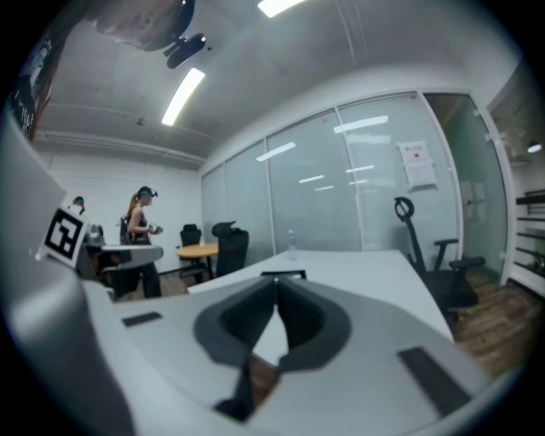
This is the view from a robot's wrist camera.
How much more remote from the camera is the spot at (243, 214) than the spot at (327, 197)?
Answer:
0.76m
How much more remote from the camera is the spot at (175, 177) than the spot at (269, 179)?
Answer:
0.94m
depth of the spot at (374, 163)
Answer:
1.05m
Camera distance of the spot at (368, 113)?
Answer:
1.01m
What's the distance to the spot at (341, 217) from the camera position?
Answer:
1.26m
What's the spatial distance between the spot at (368, 113) and the spot at (269, 179)?
Answer:
1.50m
Estimate the real-world distance between the spot at (327, 197) and the spot at (175, 177).
Answer:
3.51m
